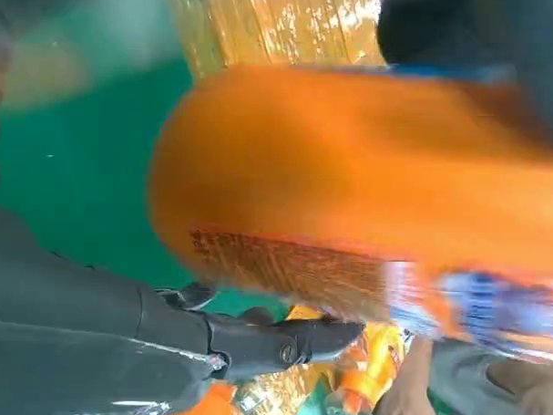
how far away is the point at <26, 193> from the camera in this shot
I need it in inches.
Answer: 7.7 in
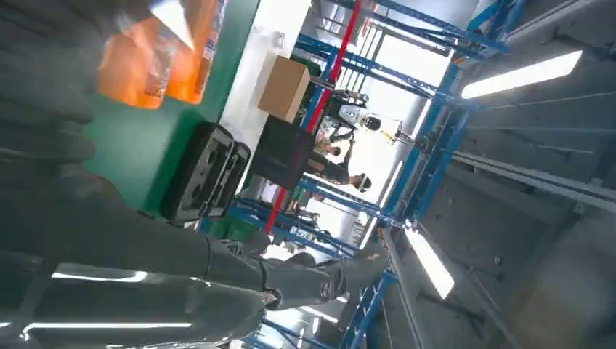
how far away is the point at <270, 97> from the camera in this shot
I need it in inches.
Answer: 47.8 in
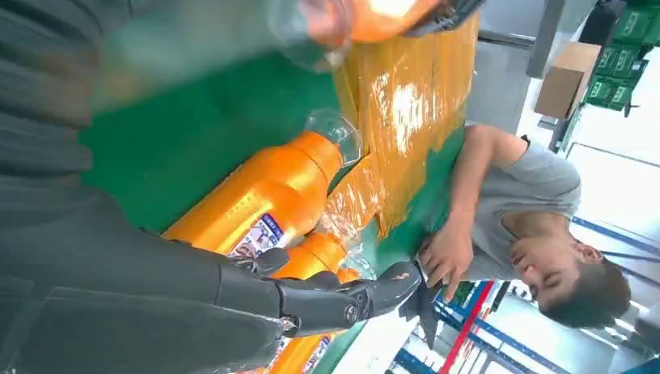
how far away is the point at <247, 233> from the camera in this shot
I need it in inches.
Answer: 9.3 in
